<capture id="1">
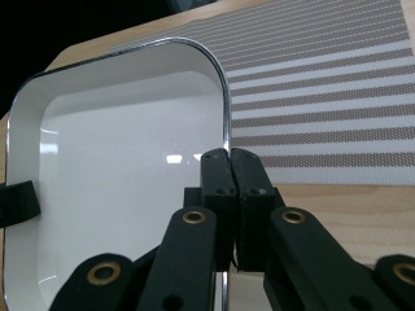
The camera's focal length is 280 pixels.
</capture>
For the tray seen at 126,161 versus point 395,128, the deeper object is point 395,128.
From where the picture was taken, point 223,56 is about 354 mm away.
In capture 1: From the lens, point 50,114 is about 202 mm away.
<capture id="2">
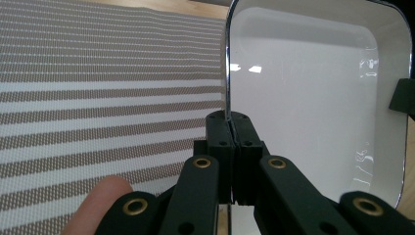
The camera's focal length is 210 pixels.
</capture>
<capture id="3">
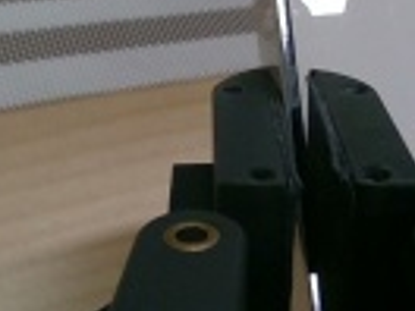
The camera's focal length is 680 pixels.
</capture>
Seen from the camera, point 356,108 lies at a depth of 94 mm.
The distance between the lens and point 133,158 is 196 mm.
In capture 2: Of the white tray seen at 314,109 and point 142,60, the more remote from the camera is point 142,60.
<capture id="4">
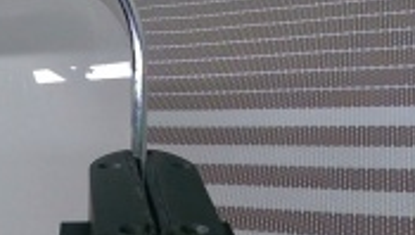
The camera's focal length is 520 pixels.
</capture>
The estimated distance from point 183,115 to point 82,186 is 143 mm.
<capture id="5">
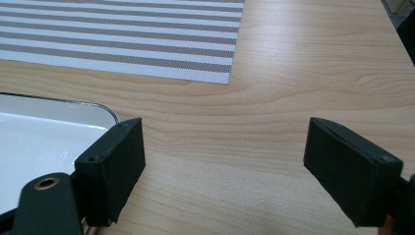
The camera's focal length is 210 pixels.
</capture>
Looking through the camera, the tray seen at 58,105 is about 160 mm away.
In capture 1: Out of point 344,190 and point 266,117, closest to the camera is point 344,190.
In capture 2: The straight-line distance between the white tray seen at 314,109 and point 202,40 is 210 mm.
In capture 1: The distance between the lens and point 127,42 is 512 mm.
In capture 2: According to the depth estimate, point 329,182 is 163 mm from the camera.
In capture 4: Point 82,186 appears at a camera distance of 136 mm.
